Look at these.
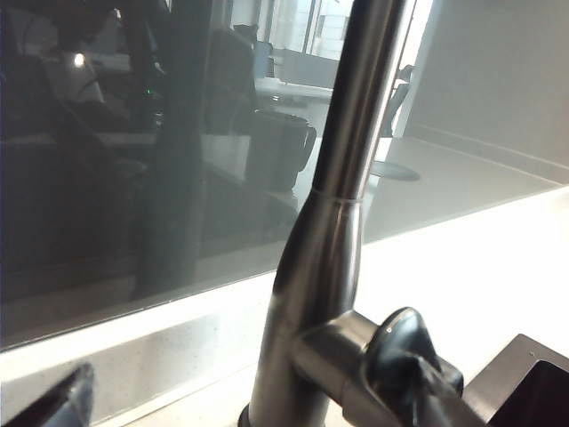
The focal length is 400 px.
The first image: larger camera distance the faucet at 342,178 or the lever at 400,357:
the faucet
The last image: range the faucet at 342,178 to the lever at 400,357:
8.3 centimeters
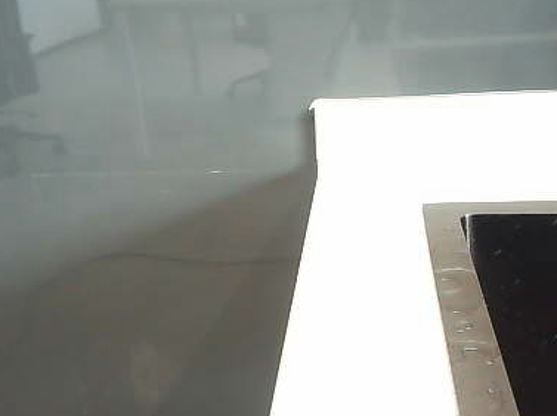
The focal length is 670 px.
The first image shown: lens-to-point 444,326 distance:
35.9 centimeters
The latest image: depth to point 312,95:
62.9 centimeters
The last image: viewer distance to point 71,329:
76.8 centimeters
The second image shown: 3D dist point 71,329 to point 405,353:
52.5 centimeters
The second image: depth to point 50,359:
78.8 centimeters
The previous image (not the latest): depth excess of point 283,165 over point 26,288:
8.0 centimeters
